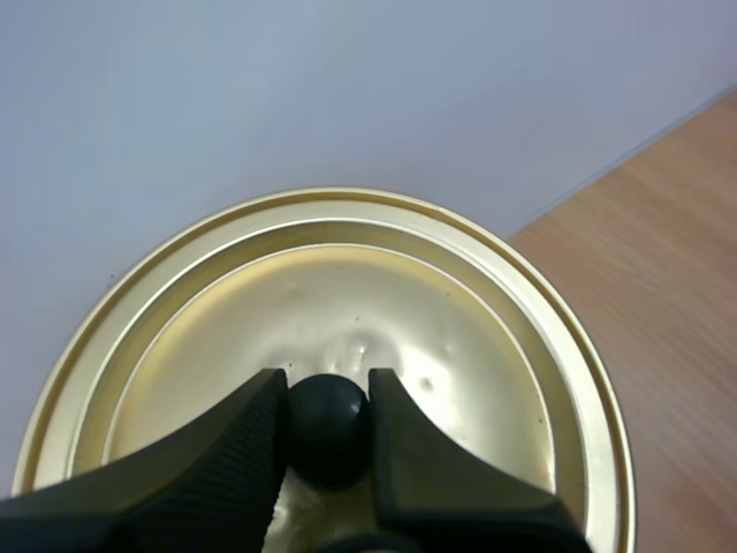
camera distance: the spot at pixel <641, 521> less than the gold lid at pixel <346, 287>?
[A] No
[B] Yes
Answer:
[A]
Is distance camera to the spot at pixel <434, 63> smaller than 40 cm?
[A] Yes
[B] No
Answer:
[A]
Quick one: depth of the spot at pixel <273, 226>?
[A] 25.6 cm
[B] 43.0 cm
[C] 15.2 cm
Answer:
[C]
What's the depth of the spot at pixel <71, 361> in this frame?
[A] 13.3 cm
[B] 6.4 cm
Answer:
[A]
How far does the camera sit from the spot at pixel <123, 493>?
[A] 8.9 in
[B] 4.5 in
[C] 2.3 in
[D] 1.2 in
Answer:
[C]
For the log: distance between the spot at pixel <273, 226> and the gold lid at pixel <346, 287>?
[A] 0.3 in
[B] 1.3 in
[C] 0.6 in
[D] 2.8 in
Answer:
[B]
